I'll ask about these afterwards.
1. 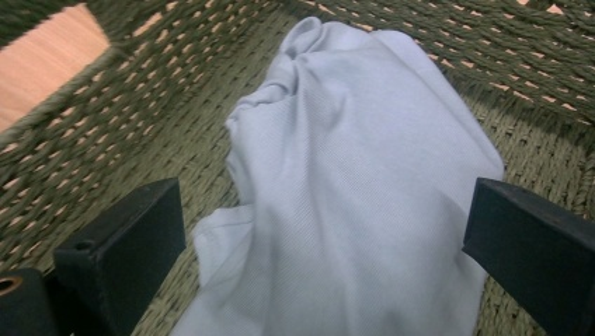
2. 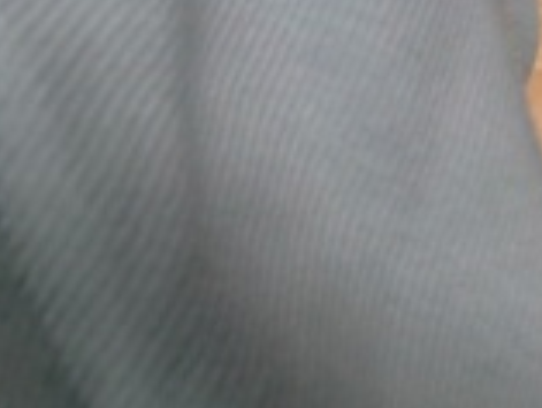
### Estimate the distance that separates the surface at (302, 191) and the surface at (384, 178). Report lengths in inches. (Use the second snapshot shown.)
0.3

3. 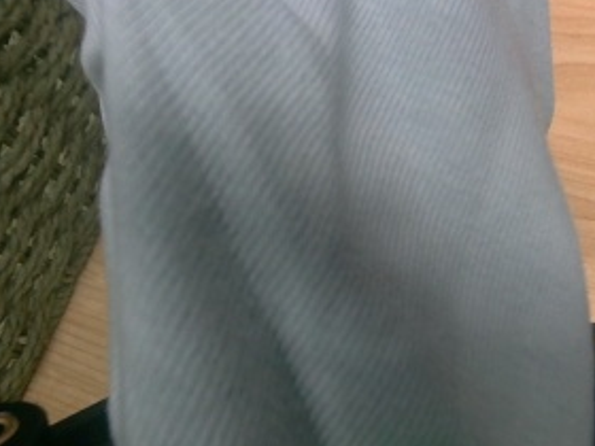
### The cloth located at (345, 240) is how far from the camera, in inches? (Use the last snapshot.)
2.4

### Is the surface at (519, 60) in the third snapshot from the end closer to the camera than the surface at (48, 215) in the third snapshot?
No.

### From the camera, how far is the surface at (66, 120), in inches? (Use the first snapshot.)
5.9

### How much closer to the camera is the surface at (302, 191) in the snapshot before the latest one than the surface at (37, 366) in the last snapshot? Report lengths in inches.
3.9

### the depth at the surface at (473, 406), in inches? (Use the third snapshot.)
2.3

